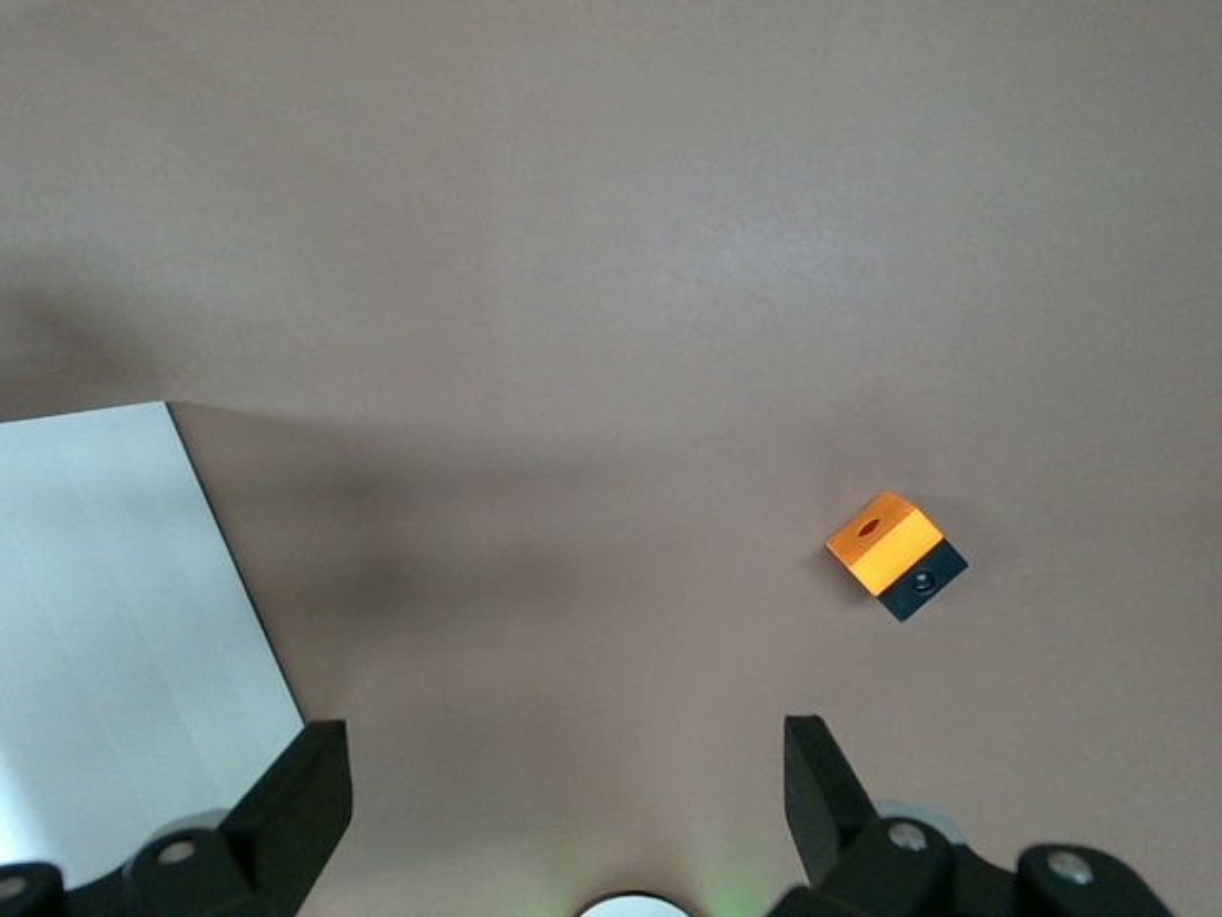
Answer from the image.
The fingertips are 48.0 centimetres off the tabletop.
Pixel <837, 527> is 0.0 centimetres above the tabletop.
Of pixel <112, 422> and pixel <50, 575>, pixel <112, 422> is lower.
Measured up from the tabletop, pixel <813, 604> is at 0.0 centimetres.
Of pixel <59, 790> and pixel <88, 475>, pixel <88, 475> is lower.
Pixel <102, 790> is 22.8 centimetres above the tabletop.
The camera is 63.2 centimetres above the tabletop.
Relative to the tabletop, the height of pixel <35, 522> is 18.5 centimetres.
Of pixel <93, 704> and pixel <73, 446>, pixel <93, 704> is higher.
